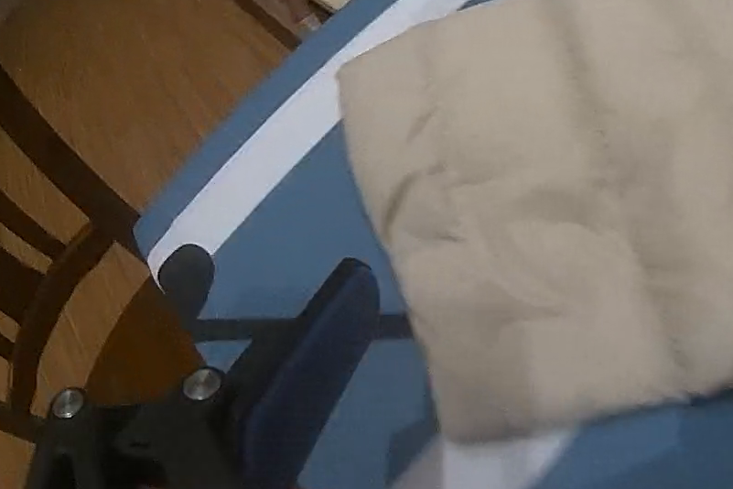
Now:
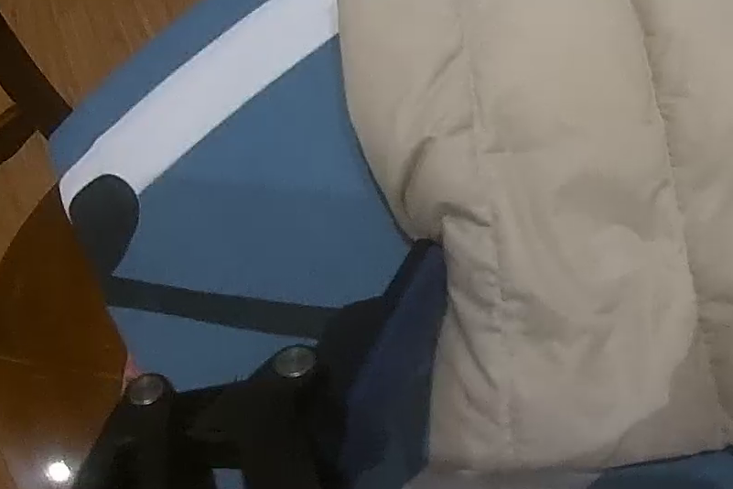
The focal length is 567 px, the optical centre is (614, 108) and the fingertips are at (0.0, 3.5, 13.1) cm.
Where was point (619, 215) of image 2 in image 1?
[566, 215]
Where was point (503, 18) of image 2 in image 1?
[461, 82]
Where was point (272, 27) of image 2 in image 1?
[298, 115]
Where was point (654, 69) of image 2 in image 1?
[588, 95]
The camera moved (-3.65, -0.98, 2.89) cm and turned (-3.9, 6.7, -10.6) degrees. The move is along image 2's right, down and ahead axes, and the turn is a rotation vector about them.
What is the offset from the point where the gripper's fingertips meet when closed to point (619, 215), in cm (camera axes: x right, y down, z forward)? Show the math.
Match in image 1: (566, 215)
Lens distortion: small
Without the rotation = (566, 215) rotated by (3.9, -6.7, 10.6) degrees = (484, 160)
Shift in x = 484 - 619 = -135 px
Pixels from centre = 484 - 614 = -130 px
Depth = (focal length · move right - pixels from centre · move ahead) / shift = (567 · (-3.65) - (-130) · 2.89) / (-135) = (-2069.55 - (-375.7)) / (-135) = -1693.85 / (-135) = 12.5 cm
Right of the camera = (x - centre x) · depth / focal length = (619 - 614) · 12.5 / 567 = 0.1 cm
Down from the camera = (y - centre y) · depth / focal length = (215 - 108) · 12.5 / 567 = 2.4 cm
From the fingertips = (right, down, depth) - fingertips = (0.1, 2.4, 12.5) - (0.0, 3.5, 13.1) = (0.1, -1.1, -0.6) cm
Would closing now pinch that exact spot? maybe
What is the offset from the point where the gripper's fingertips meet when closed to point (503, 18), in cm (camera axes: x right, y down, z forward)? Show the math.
Match in image 1: (461, 82)
Lens distortion: small
Without the rotation = (461, 82) rotated by (3.9, -6.7, 10.6) degrees = (398, 6)
Shift in x = 398 - 503 = -105 px
Pixels from centre = 398 - 614 = -216 px
Depth = (focal length · move right - pixels from centre · move ahead) / shift = (567 · (-3.65) - (-216) · 2.89) / (-105) = (-2069.55 - (-624.24)) / (-105) = -1445.31 / (-105) = 13.8 cm
Right of the camera = (x - centre x) · depth / focal length = (503 - 614) · 13.8 / 567 = -2.7 cm
Down from the camera = (y - centre y) · depth / focal length = (18 - 108) · 13.8 / 567 = -2.2 cm
From the fingertips = (right, down, depth) - fingertips = (-2.7, -2.2, 13.8) - (0.0, 3.5, 13.1) = (-2.7, -5.7, 0.7) cm
Would closing now pinch that exact spot? no
